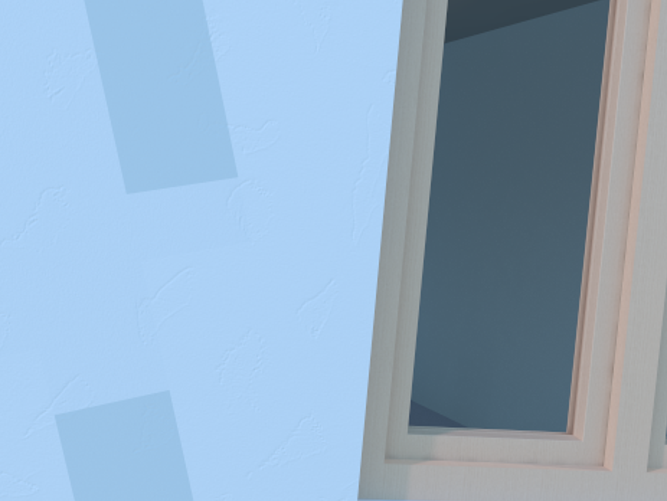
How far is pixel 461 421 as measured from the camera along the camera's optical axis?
808 centimetres

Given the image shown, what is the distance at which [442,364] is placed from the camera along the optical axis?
849 centimetres

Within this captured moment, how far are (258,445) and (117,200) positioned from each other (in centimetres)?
46

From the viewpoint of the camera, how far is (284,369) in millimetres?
2069

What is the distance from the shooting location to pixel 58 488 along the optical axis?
1.96m

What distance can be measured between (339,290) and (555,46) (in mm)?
5568

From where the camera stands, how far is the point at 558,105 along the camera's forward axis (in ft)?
23.6

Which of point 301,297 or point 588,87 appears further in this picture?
point 588,87

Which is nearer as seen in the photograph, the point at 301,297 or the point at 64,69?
the point at 64,69

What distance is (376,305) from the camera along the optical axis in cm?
217

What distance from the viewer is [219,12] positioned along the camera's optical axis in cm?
201

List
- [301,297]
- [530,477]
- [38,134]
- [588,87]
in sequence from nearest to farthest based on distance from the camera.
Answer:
[38,134], [301,297], [530,477], [588,87]

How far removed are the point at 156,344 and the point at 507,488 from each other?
0.70m

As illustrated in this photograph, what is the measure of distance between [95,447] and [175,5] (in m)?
0.70

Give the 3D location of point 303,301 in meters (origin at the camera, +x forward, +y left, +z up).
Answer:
(2.08, 0.05, -0.08)

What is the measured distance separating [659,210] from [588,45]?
15.9 ft

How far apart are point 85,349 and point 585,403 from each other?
0.93 meters

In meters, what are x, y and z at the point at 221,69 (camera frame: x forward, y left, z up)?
(2.02, 0.18, 0.28)

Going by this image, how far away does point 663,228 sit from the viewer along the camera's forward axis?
234 cm

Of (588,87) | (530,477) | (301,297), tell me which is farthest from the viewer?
(588,87)

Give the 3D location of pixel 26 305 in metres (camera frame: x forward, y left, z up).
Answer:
(1.94, 0.47, -0.08)

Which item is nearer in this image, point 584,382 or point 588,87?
point 584,382

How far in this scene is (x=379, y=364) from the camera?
2.18 metres
